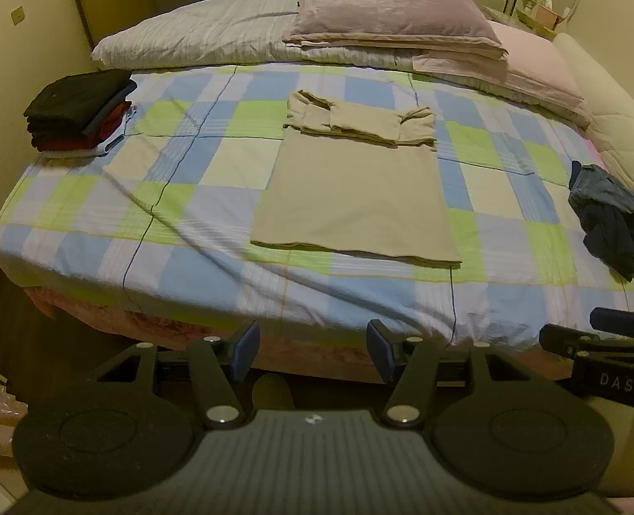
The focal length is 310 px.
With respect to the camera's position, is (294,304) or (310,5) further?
(310,5)

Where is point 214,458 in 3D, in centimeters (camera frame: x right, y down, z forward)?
(-1.9, 3.7, 4.6)

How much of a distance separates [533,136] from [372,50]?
1.976 feet

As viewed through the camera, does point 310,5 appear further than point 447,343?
Yes

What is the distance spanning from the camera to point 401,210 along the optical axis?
1.893 feet

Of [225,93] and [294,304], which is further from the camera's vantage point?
[225,93]

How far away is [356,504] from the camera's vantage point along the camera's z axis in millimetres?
37

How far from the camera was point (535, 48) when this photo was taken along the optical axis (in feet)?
2.50

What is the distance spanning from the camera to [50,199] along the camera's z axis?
1.819ft

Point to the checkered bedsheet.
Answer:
[153, 218]

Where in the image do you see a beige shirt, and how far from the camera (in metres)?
(353, 193), 0.595 metres

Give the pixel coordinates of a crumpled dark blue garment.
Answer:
[609, 218]

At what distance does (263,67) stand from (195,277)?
0.74 metres

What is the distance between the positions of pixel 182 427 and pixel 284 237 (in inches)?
19.06

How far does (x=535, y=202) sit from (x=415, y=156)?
0.33m

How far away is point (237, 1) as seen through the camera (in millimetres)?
1000

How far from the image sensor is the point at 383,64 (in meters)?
0.86

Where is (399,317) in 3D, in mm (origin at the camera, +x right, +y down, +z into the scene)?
(130, 95, 470)

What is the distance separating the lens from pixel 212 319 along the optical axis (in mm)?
492

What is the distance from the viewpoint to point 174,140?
2.205ft
